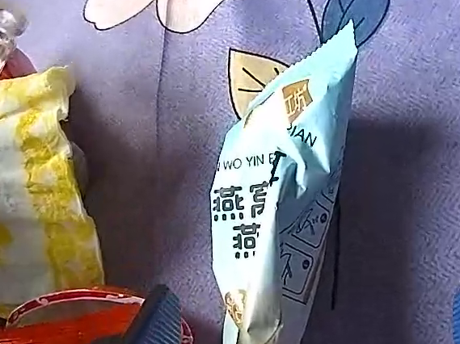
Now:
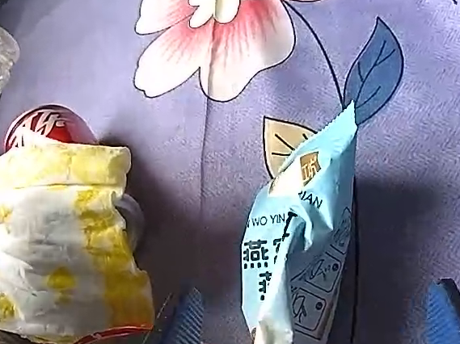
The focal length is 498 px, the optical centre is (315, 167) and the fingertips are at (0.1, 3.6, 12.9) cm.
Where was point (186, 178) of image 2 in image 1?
[140, 117]
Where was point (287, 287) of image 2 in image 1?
[276, 243]
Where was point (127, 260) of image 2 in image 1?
[72, 197]
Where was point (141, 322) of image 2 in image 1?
[90, 285]
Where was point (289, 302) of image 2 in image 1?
[276, 262]
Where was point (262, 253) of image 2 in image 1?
[236, 201]
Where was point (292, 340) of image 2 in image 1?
[279, 308]
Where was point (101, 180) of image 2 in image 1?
[43, 95]
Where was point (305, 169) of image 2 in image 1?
[291, 101]
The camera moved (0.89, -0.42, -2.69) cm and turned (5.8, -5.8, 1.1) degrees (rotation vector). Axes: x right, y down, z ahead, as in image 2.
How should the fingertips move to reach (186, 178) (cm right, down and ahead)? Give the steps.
Match in image 1: (140, 117)
Lens distortion: small
Corrected for the turn = (140, 117) rotated by (-5.8, 5.8, -1.1) degrees = (195, 171)
Disparity in x = 195 - 186 = 9 px, too small to triangulate
Depth by eye ≈ 24.5 cm
Right of the camera ≈ -6.5 cm
Down from the camera ≈ 0.6 cm
From the fingertips = (right, down, depth) - fingertips = (-6.5, 0.6, 24.5) - (0.1, 3.6, 12.9) = (-6.6, -3.0, 11.6) cm
Between the fingers? no
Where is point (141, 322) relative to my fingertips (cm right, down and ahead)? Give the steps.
Match in image 1: (90, 285)
Lens distortion: too large to triangulate
Depth by eye ≈ 20.1 cm
Right of the camera ≈ -7.6 cm
Down from the camera ≈ 6.8 cm
From the fingertips = (right, down, depth) - fingertips = (-7.6, 6.8, 20.1) - (0.1, 3.6, 12.9) = (-7.7, 3.2, 7.2) cm
Between the fingers? no
